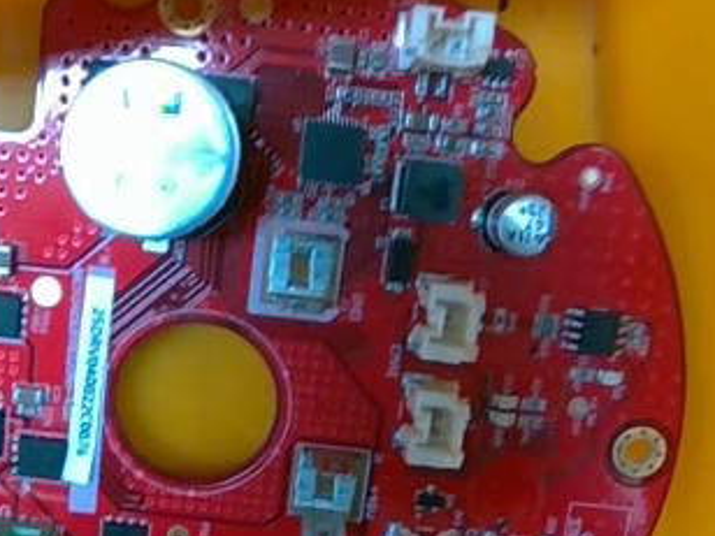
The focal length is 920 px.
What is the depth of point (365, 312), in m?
0.099
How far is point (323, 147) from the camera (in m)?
0.096
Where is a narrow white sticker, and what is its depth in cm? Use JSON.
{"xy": [94, 370], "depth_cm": 10.1}
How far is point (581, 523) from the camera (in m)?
0.103
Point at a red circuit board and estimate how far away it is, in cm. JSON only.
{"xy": [277, 367], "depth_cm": 10.1}
